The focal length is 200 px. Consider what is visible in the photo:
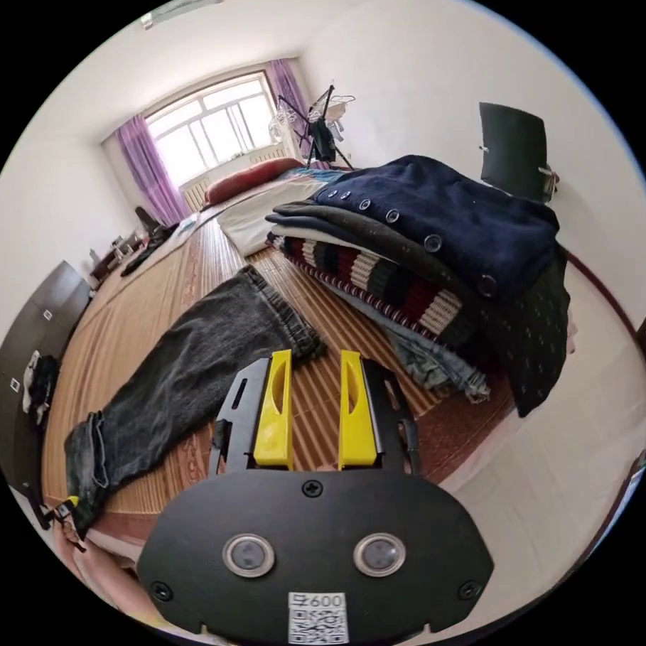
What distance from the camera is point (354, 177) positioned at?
1.390ft

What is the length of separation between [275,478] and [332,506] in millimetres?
17

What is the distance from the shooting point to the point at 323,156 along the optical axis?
226.7cm

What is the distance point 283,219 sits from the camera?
9.09 inches

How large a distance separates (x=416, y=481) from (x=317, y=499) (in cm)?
2.8

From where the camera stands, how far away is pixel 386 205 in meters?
0.25

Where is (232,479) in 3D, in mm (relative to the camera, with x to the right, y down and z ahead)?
(-25, 43, 42)

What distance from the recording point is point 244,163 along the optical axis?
11.385ft

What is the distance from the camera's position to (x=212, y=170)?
10.842 ft

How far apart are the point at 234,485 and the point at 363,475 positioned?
3.6 cm

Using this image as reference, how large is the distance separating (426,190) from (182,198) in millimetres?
5306

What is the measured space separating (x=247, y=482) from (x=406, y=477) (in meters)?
0.04

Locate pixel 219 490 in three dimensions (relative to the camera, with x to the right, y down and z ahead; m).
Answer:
(-0.028, 0.045, 0.038)

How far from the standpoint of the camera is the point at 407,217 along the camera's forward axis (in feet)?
0.71

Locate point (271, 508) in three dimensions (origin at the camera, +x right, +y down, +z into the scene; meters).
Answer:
(-0.013, 0.047, 0.036)

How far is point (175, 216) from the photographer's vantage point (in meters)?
3.40

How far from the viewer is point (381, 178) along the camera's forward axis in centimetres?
32.5
